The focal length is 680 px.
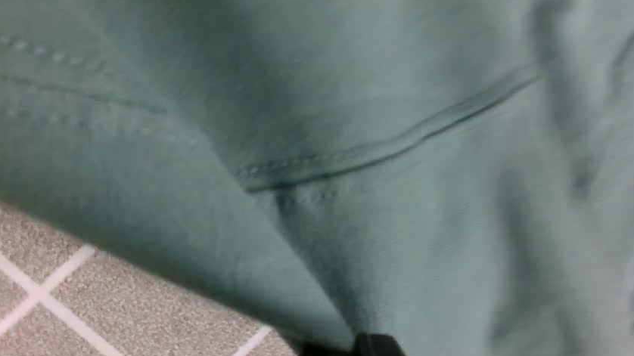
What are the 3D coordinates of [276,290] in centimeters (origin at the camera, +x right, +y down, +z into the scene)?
(-1.1, 3.0, 18.3)

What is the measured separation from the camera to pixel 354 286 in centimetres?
19.1

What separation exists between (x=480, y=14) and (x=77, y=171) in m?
0.111

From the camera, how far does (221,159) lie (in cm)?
17.3

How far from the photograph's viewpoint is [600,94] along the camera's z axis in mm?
204

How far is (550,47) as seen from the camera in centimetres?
19.6

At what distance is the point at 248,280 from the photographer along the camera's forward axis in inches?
7.05

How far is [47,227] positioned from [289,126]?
0.206 feet

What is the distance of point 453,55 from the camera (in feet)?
0.612

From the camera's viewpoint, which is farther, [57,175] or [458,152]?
[458,152]

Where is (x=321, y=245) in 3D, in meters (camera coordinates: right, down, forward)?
(0.001, 0.018, 0.186)

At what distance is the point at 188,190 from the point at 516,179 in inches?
3.78

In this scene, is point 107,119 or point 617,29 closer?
point 107,119

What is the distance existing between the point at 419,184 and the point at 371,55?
0.039 metres

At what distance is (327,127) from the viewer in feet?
0.585

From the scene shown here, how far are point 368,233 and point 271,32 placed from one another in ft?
0.196

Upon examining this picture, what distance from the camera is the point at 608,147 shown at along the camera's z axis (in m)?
0.210

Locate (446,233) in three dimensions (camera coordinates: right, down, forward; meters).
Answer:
(0.038, 0.016, 0.198)

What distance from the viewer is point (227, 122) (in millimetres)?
172

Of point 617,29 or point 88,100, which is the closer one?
point 88,100

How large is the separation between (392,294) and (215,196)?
60mm
